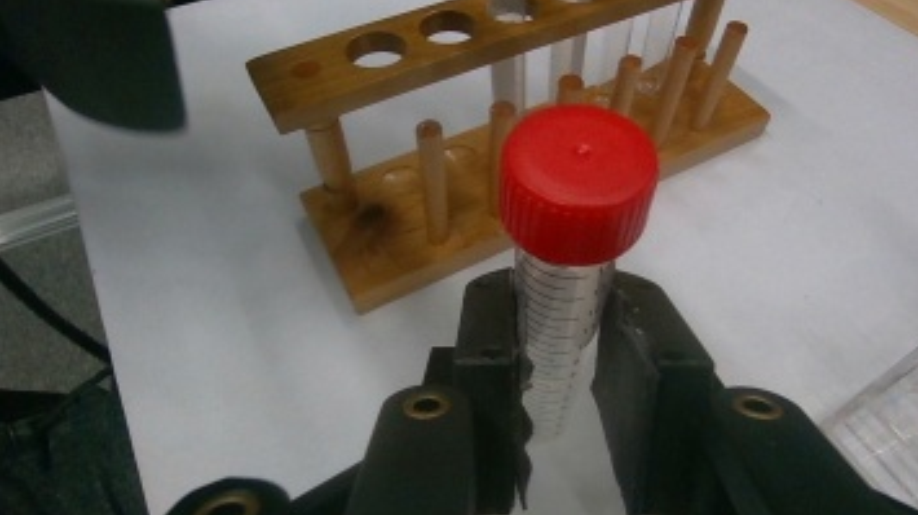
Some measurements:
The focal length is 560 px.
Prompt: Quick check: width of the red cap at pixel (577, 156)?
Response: roughly 1.5 centimeters

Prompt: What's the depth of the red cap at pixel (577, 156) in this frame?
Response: roughly 5.9 centimeters

